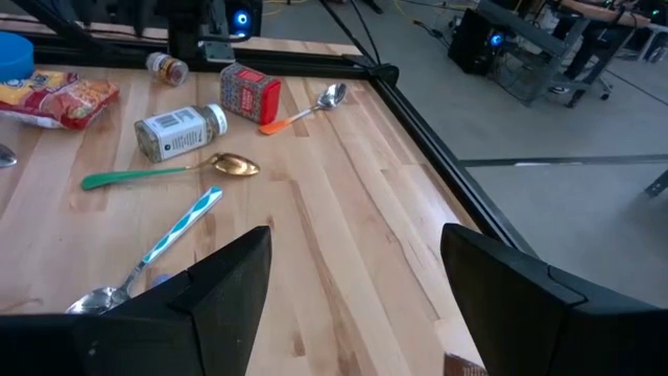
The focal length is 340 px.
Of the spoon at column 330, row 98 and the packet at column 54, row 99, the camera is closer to the packet.
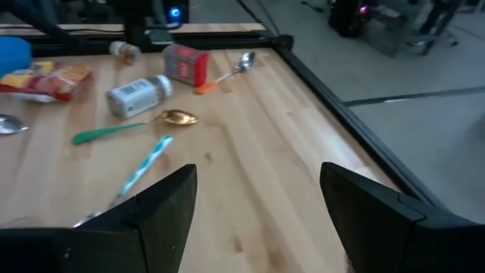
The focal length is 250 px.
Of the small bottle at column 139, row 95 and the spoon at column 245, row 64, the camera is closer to the small bottle.
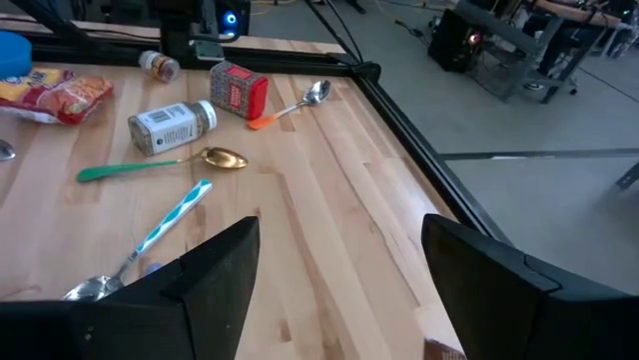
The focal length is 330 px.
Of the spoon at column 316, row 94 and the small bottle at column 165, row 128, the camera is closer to the small bottle.
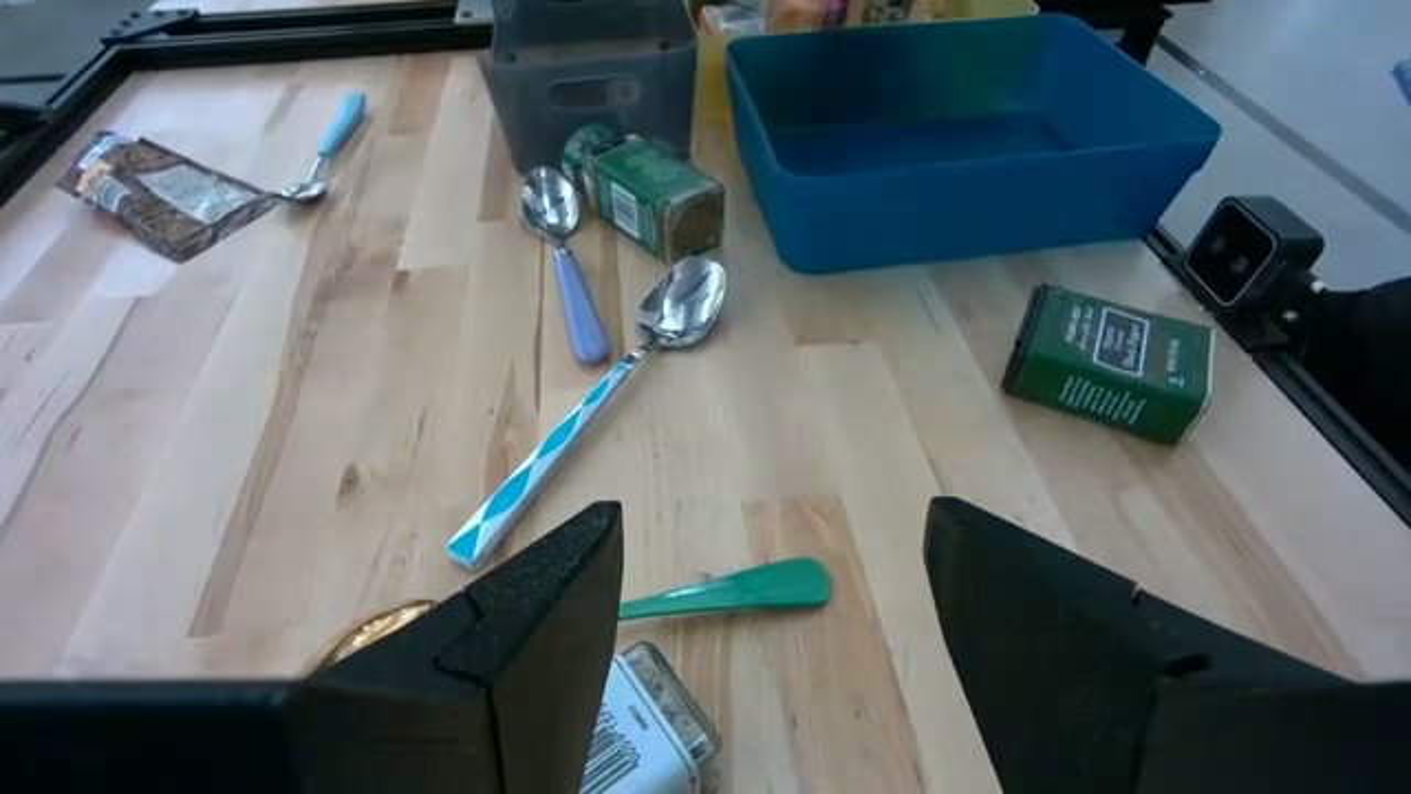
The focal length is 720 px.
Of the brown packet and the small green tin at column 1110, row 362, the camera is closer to the small green tin.
